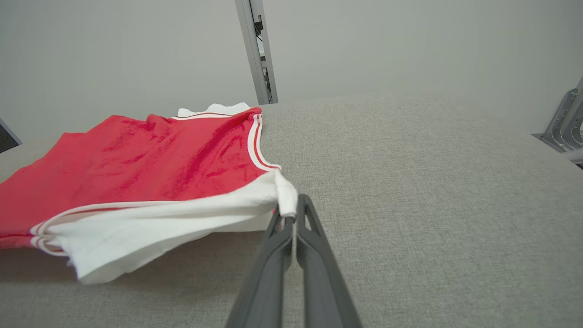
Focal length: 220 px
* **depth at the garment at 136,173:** 264 millimetres
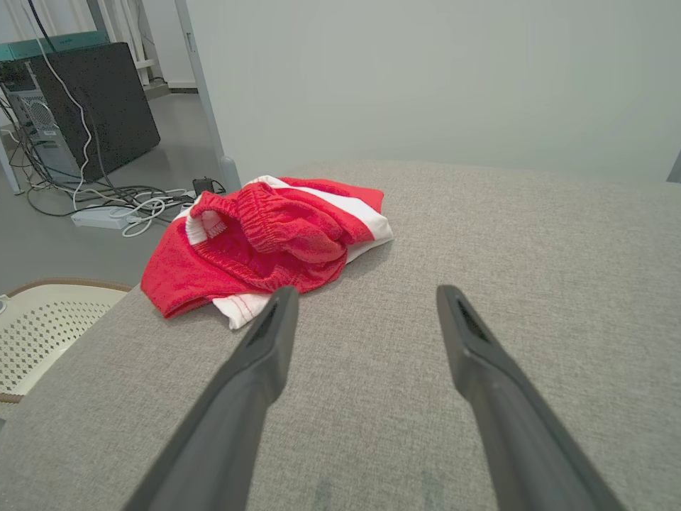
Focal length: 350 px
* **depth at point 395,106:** 703 millimetres
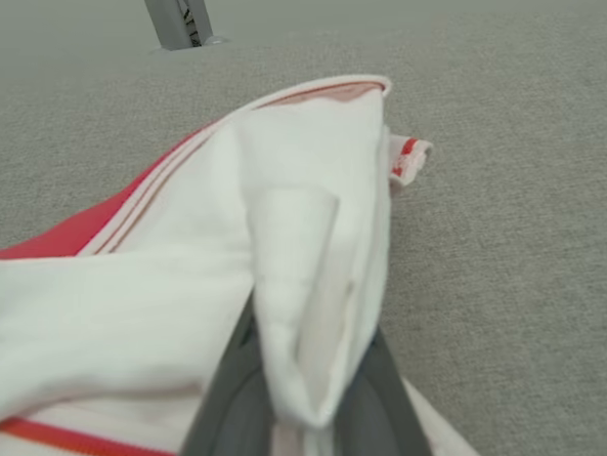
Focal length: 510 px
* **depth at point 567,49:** 272 millimetres
